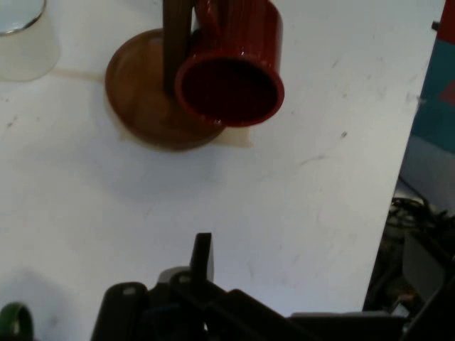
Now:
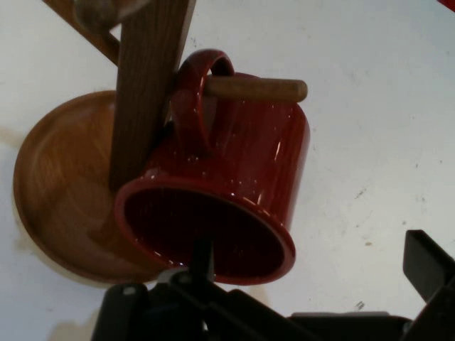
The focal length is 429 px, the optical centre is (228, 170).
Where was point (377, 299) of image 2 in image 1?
[355, 129]
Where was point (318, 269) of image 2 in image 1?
[312, 119]
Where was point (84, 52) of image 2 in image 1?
[123, 11]
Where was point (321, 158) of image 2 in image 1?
[303, 47]
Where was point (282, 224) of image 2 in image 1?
[274, 69]
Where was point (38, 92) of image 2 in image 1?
[102, 43]
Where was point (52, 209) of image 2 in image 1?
[134, 111]
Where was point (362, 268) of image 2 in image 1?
[342, 113]
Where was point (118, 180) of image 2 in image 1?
[170, 83]
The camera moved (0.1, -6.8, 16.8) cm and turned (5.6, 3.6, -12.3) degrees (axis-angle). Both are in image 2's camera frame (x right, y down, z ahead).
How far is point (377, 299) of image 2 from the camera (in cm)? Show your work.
Match in image 1: (355, 129)
Lens distortion: small
Without the rotation = (355, 129) rotated by (-5.6, -3.6, 12.3) degrees = (327, 196)
Shift in y = 196 − 299 = -103 px
Pixels from centre = 196 − 170 = 26 px
Depth = (focal length × move down − pixels from centre × move ahead) ÷ shift = (429 × (-6.8) − 26 × 16.8) ÷ (-103) = (-2917.2 − 436.8) ÷ (-103) = -3354 ÷ (-103) = 32.6 cm
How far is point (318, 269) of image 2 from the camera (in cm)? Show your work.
Match in image 1: (312, 119)
Lens distortion: small
Without the rotation = (312, 119) rotated by (-5.6, -3.6, 12.3) degrees = (288, 177)
Shift in y = 177 − 269 = -92 px
Pixels from centre = 177 − 170 = 7 px
Depth = (focal length × move down − pixels from centre × move ahead) ÷ shift = (429 × (-6.8) − 7 × 16.8) ÷ (-92) = (-2917.2 − 117.6) ÷ (-92) = -3034.8 ÷ (-92) = 33.0 cm
